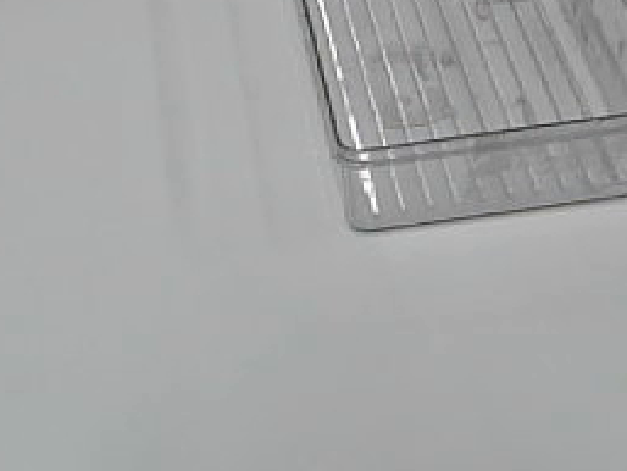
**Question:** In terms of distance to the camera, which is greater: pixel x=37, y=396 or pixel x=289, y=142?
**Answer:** pixel x=289, y=142

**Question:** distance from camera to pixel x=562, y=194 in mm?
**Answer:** 475

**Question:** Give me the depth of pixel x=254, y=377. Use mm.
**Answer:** 429

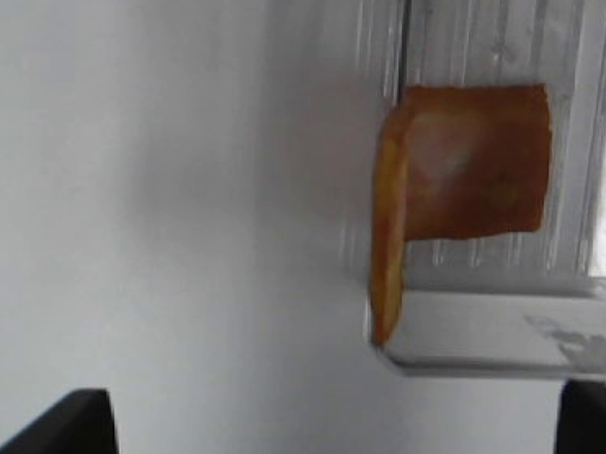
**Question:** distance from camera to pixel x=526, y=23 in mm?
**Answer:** 228

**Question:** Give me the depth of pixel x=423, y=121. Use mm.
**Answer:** 225

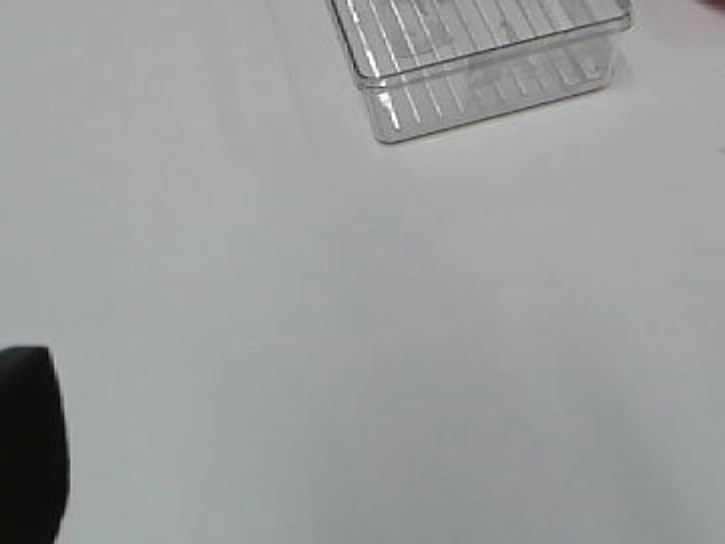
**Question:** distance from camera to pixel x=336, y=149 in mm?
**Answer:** 473

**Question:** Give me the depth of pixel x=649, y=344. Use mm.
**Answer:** 398

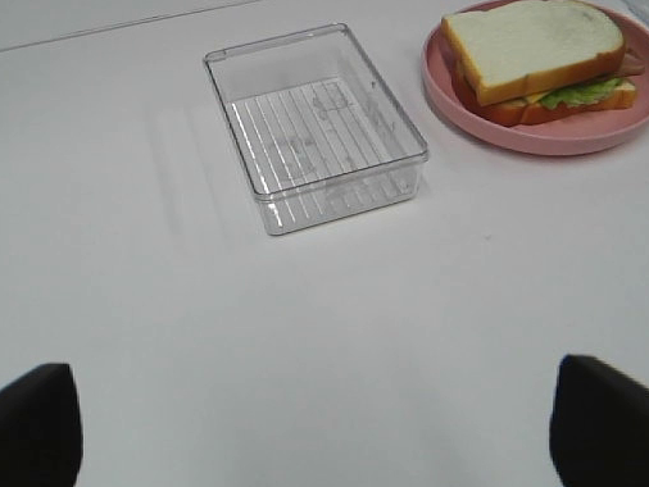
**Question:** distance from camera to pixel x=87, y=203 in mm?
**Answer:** 500

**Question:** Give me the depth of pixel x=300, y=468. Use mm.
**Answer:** 359

